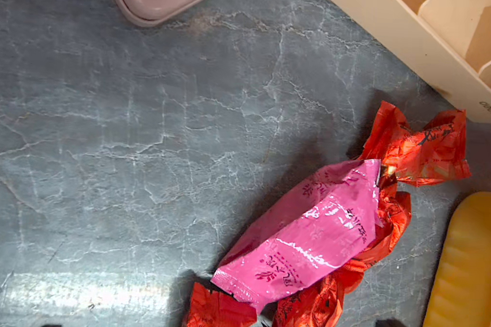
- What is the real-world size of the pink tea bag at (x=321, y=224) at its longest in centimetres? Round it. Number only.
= 12
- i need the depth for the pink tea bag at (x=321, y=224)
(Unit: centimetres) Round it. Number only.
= 21
